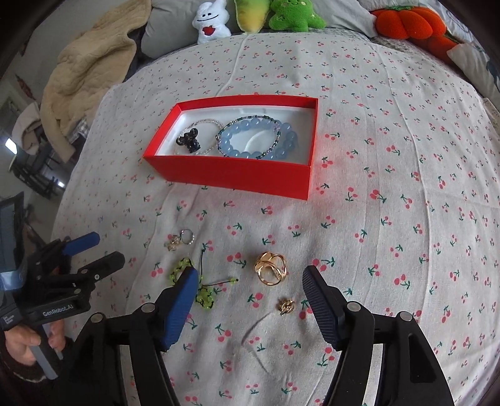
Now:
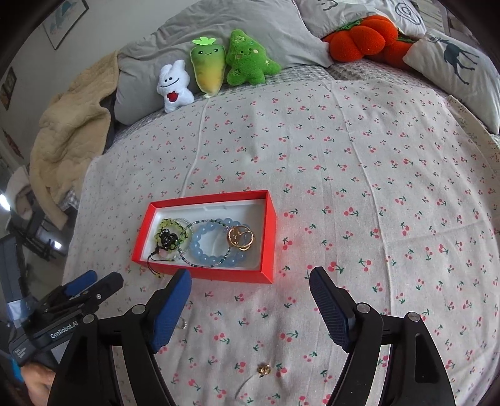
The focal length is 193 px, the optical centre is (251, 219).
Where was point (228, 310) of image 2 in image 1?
[251, 223]
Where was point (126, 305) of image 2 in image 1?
[124, 217]
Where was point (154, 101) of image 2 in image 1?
[187, 35]
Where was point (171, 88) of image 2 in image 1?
[208, 23]
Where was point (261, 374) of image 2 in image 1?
[281, 312]
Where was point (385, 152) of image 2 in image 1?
[424, 115]
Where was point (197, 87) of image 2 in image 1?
[236, 26]
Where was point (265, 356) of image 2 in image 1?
[289, 288]
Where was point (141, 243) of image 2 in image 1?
[158, 141]
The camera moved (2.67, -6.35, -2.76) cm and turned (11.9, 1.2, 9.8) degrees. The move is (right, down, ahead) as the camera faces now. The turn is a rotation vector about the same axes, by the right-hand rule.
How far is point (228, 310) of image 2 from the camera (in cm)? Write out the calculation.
Same point in image 1: (251, 223)
Lens distortion: too large to triangulate
Estimated depth ≈ 20.4 cm
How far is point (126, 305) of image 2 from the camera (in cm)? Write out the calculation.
Same point in image 1: (124, 217)
Lens distortion: too large to triangulate
Estimated depth ≈ 23.9 cm
